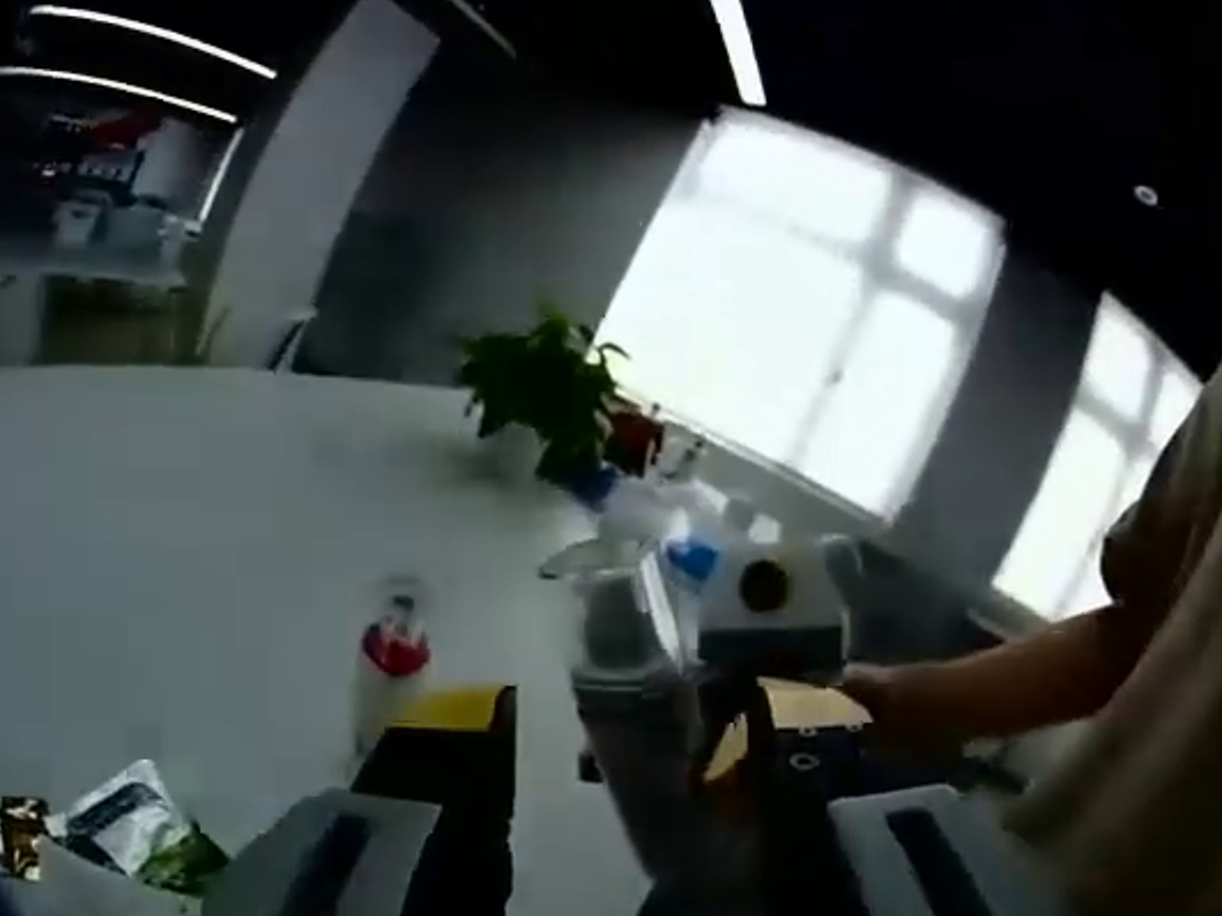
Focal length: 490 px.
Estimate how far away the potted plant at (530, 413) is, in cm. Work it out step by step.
Real size ≈ 35.9 cm
Edge pixels: (520, 470), (550, 309)
Size in pixels = √((550 − 520)² + (470 − 309)²) = 164 px
Depth = focal length × real size ÷ size in pixels = 490 × 35.9 ÷ 164 = 107.3 cm
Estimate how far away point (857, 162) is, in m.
1.949
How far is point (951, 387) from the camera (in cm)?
188.1
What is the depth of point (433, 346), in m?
2.760
